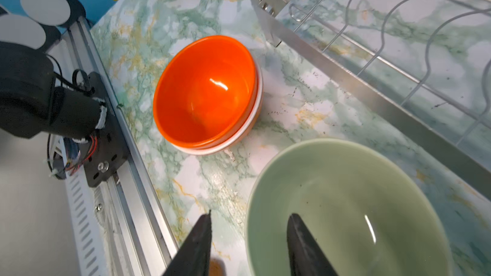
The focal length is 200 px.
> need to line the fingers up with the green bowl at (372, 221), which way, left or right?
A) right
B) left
A
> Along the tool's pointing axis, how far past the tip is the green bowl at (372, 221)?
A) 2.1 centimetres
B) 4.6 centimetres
B
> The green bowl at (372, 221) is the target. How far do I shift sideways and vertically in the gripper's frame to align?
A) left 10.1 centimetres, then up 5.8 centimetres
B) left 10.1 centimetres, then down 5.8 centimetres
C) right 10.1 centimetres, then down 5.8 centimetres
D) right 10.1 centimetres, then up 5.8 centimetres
C
